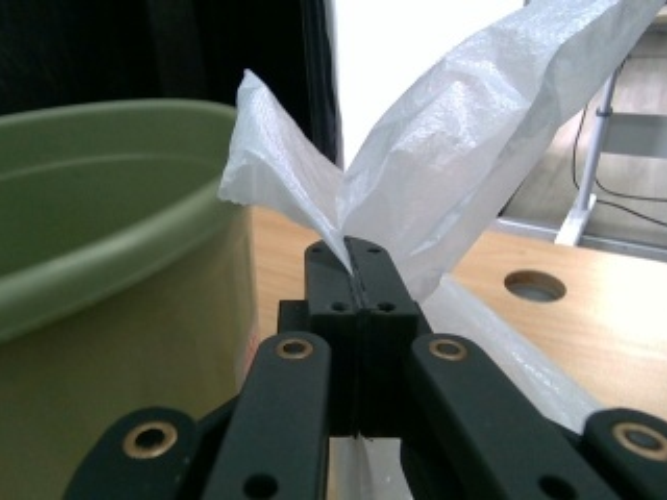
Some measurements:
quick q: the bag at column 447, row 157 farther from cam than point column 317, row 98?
No.

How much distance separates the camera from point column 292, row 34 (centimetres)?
Roughly 138.4 centimetres.

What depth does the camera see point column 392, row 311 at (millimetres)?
Around 79 millimetres.

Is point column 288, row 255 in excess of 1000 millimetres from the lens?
No.

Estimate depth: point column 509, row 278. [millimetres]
Roughly 427 millimetres.

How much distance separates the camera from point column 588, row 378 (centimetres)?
The camera is 31.7 centimetres from point column 588, row 378.

